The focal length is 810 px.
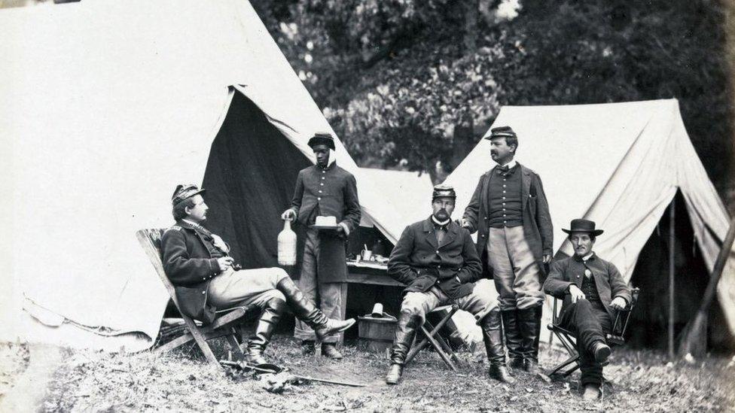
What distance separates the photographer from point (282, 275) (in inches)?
225

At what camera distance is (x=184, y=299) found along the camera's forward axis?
5441 millimetres

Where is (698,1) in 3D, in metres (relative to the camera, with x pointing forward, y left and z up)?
(12.91, -5.26, 3.27)

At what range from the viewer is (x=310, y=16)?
1462 cm

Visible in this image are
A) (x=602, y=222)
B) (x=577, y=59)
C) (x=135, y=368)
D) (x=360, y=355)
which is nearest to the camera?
(x=135, y=368)

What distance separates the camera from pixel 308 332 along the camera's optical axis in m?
6.43

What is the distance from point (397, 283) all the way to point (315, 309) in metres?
1.35

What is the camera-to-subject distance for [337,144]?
7328 mm

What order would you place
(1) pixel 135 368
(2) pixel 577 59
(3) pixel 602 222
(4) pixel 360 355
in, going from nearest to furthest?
(1) pixel 135 368, (4) pixel 360 355, (3) pixel 602 222, (2) pixel 577 59

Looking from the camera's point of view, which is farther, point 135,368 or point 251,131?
point 251,131

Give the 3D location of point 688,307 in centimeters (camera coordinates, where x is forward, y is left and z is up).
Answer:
(841, -333, -104)

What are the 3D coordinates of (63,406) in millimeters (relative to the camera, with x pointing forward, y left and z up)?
(4473, 1674, -1104)

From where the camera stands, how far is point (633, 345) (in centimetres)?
866

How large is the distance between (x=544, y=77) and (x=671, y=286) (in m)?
6.44

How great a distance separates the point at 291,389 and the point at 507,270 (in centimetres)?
211

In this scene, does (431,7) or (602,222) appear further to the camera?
(431,7)

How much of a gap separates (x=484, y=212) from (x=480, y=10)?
8.96m

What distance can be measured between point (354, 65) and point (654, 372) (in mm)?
9185

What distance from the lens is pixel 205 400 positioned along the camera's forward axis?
4.71 metres

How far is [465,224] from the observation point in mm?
6418

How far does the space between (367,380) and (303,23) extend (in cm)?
1029

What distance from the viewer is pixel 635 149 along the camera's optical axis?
7.98 meters
